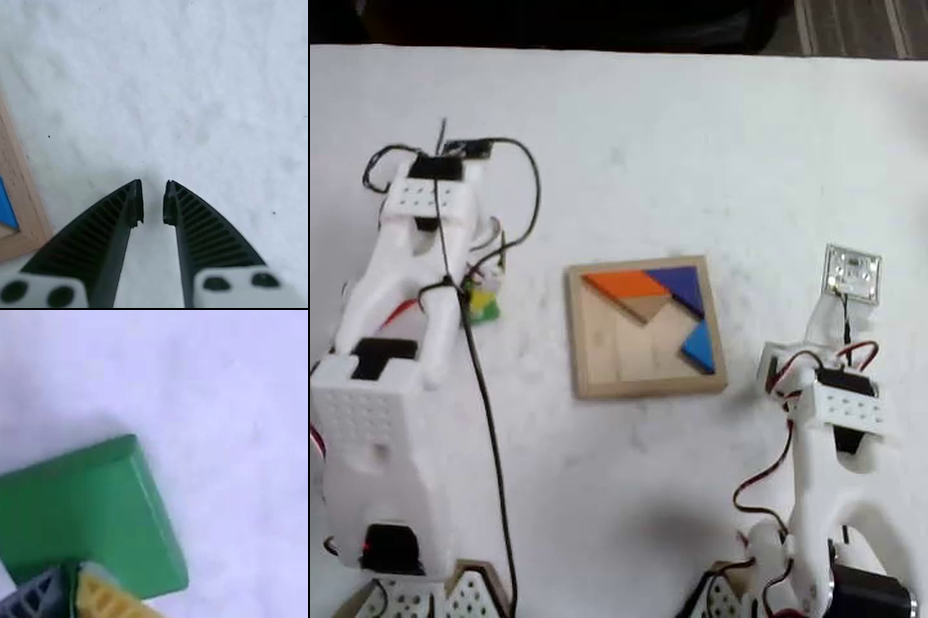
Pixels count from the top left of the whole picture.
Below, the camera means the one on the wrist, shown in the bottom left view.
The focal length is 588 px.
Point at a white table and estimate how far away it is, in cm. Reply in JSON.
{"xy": [274, 340], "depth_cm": 10.8}
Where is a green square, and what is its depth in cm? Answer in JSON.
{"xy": [80, 515], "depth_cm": 11.9}
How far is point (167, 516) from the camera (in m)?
0.126
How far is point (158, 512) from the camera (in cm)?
11.9
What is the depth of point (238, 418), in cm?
11.6
